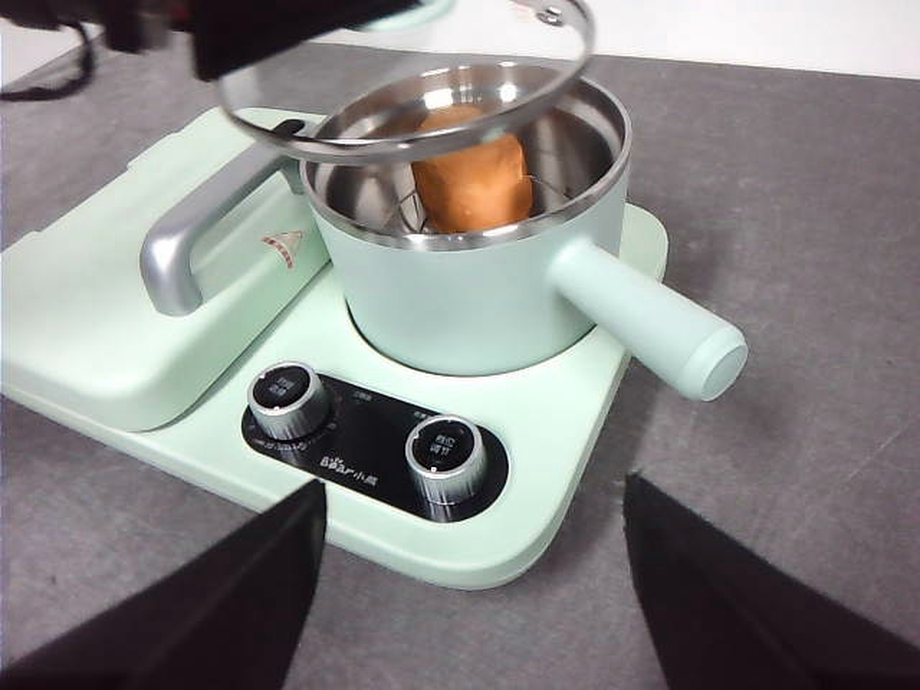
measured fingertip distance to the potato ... 8.0 inches.
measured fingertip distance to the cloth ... Cloth not found.
